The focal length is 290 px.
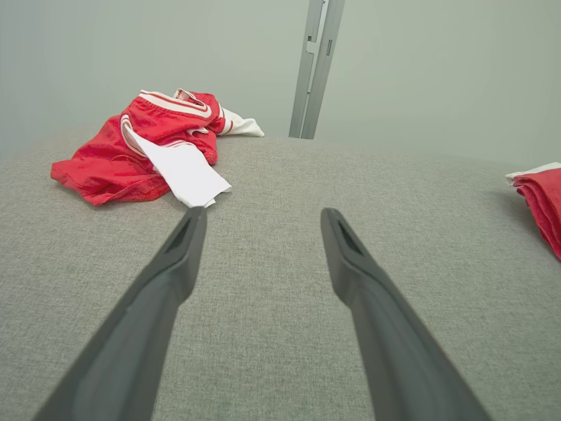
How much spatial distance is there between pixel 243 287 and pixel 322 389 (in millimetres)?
85

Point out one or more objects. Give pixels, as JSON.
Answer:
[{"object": "crumpled garment", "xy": [137, 152]}]

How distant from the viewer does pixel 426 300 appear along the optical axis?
23.8cm

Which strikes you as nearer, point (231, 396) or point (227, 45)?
point (231, 396)

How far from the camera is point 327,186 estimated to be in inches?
13.71

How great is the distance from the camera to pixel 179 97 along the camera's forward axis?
464mm

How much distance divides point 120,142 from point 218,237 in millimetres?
173

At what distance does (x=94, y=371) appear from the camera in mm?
51

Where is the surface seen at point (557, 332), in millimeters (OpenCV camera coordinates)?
(218, 96, 235)

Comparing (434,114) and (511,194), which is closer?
(511,194)

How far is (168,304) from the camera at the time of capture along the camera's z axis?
2.84 inches

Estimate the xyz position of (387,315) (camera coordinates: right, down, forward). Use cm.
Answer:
(2.5, 2.5, 7.0)

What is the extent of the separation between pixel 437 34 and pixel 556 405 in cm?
78.7

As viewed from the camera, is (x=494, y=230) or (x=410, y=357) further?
(x=494, y=230)

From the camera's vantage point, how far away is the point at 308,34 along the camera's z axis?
2.240 ft

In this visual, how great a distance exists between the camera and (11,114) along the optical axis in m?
0.713

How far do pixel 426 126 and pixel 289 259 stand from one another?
2.565 feet

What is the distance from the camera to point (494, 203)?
37.8 centimetres
